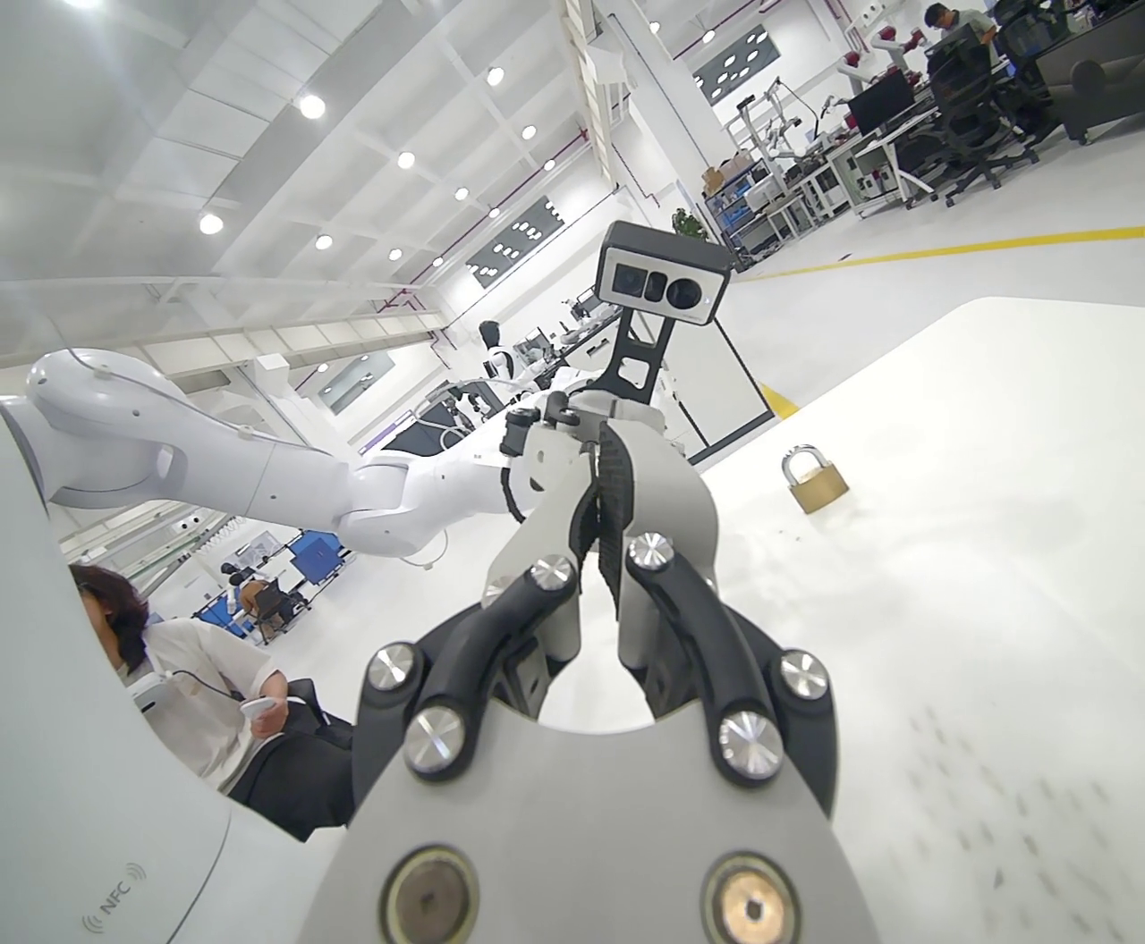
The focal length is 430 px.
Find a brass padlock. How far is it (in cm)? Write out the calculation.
Pixel: (825, 483)
Edges: (790, 489), (830, 463)
Size in pixels = √((830 − 790)² + (489 − 463)²) = 48 px
True size ≈ 4.3 cm
Depth = focal length × true size ÷ size in pixels = 430 × 4.3 ÷ 48 = 38.5 cm
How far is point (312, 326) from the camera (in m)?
5.696
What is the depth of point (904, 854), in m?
0.164
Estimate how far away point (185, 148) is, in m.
2.840
